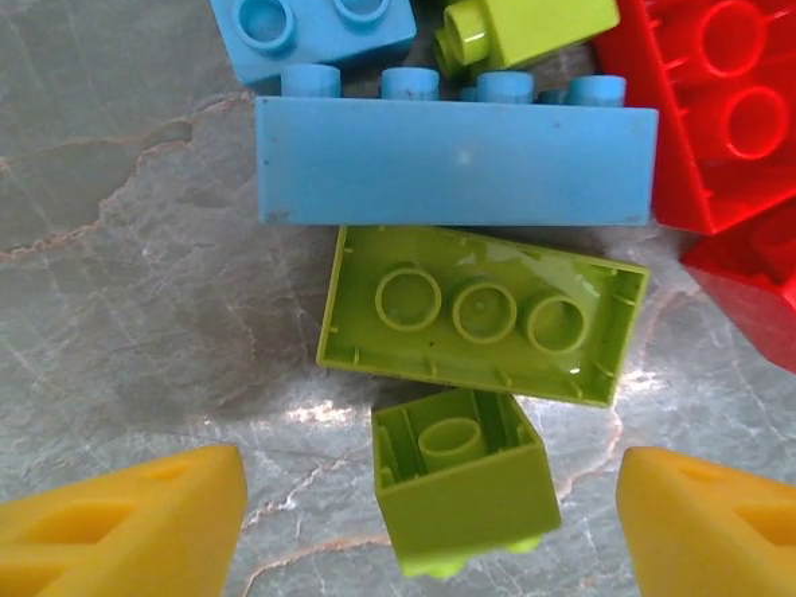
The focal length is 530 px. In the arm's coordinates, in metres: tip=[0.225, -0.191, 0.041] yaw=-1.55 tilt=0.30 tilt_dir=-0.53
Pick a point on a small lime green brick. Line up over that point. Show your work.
Small lime green brick: at (463, 483)
Where the gripper would land: (430, 471)
Offset right in the image ≈ 0.006 m
Offset up in the image ≈ -0.002 m
Image right, in the arm's axes = (cos(yaw), sin(yaw)) = (cos(-1.55), sin(-1.55)) = (0.021, -1.000)
Image up, in the arm's axes = (-sin(yaw), cos(yaw)) = (1.000, 0.021)
Move = offset right × image right + offset up × image up = 0.006 × (0.021, -1.000) + (-0.002) × (1.000, 0.021) = (-0.002, -0.006) m
New position = tip + move = (0.225, -0.191) + (-0.002, -0.006) = (0.223, -0.197) m
Distance to move = √((-0.002)² + (-0.006)²) = 0.006 m
Lined up already (within 0.02 m)? 0.006 < 0.02, so yes
